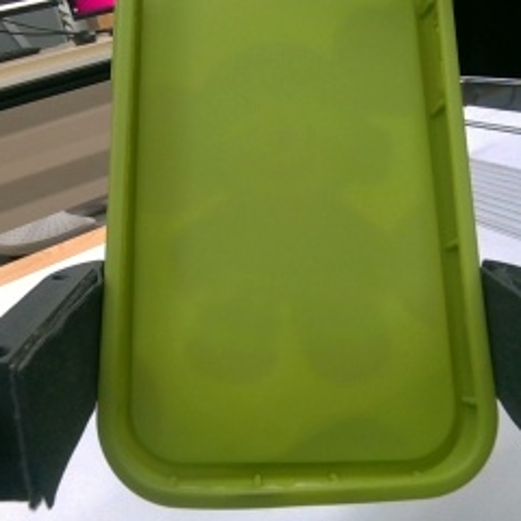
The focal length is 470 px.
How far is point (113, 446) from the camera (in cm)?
8.0
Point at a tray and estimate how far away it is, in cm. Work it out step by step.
Location: (296, 383)
Endpoints: (107, 253), (476, 253)
Span in pixels = 476 − 107 = 369 px
Physical span ≈ 7.2 cm
Depth = focal length × physical span / span in pixels = 470 × 7.2 / 369 = 9.2 cm
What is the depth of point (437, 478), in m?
0.082
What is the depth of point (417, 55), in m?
0.113
